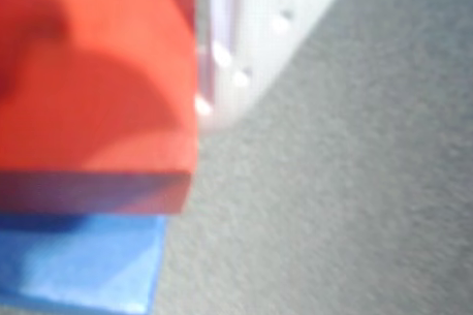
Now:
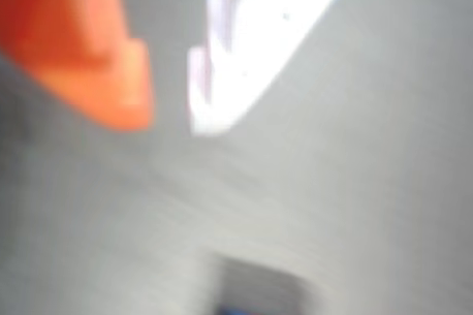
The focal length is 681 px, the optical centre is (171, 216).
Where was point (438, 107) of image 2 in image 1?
[323, 173]
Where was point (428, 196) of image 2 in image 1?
out of view
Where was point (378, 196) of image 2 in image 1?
out of view
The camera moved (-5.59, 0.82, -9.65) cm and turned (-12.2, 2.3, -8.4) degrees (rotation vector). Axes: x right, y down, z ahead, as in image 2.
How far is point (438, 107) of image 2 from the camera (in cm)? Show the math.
In image 1: (323, 173)
Lens distortion: too large to triangulate
Estimated depth ≈ 18.6 cm
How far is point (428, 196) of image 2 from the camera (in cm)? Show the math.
In image 1: out of view, so can't triangulate
Estimated depth ≈ 18.6 cm
